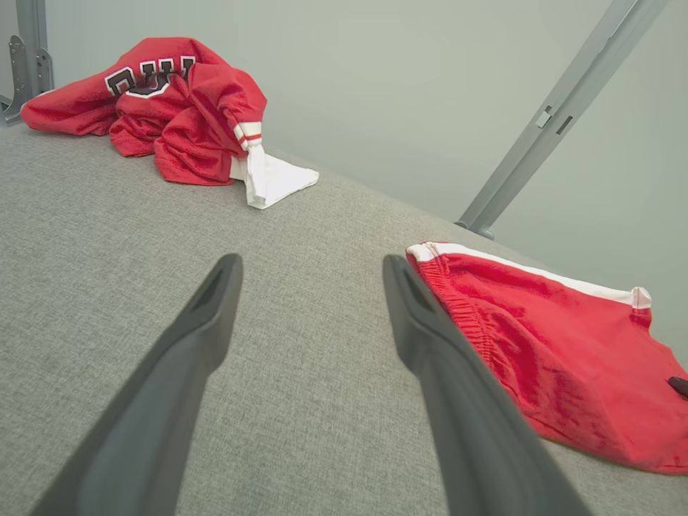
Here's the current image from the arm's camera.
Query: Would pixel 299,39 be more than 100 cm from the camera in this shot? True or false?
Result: False
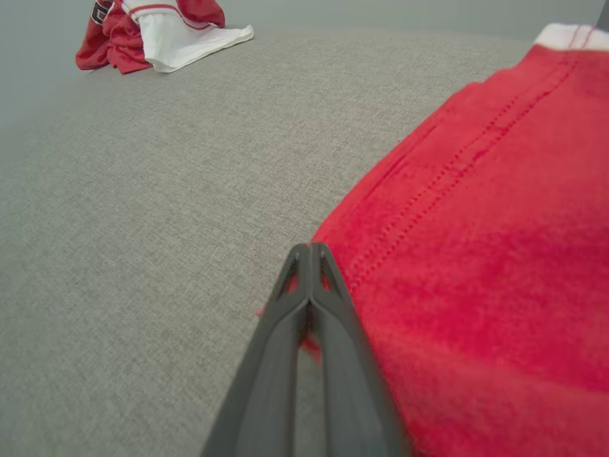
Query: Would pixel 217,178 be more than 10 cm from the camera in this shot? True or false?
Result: True
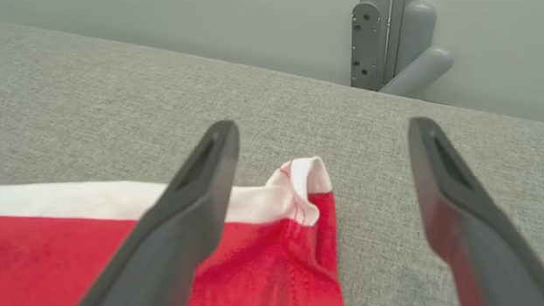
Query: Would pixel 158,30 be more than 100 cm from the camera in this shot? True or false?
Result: False
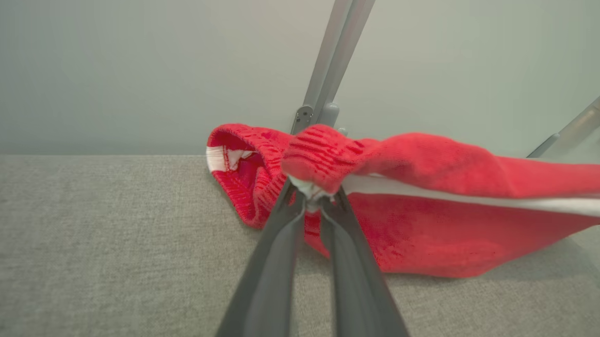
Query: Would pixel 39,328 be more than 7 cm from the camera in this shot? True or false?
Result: True
